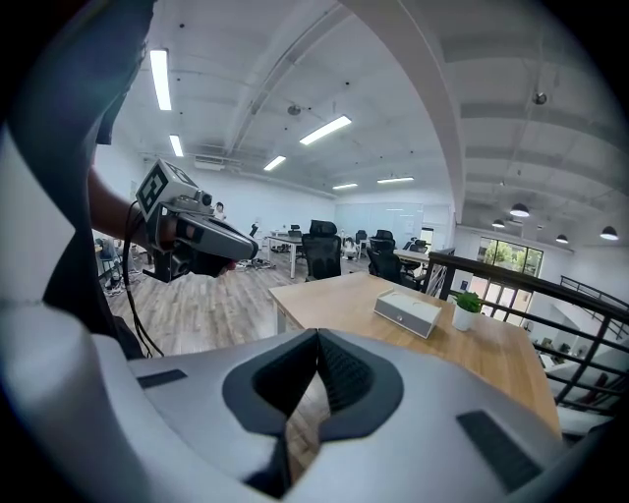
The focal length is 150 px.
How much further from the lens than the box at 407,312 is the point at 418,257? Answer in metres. 1.79 m
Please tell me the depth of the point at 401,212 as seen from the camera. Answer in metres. 4.79 m
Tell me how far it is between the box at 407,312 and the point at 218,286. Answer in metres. 2.77 m
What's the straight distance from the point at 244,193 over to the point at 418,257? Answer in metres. 5.47 m
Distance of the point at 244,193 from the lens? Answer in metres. 4.72 m
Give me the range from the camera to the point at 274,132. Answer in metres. 3.17 m
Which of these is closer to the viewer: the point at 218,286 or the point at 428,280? the point at 428,280
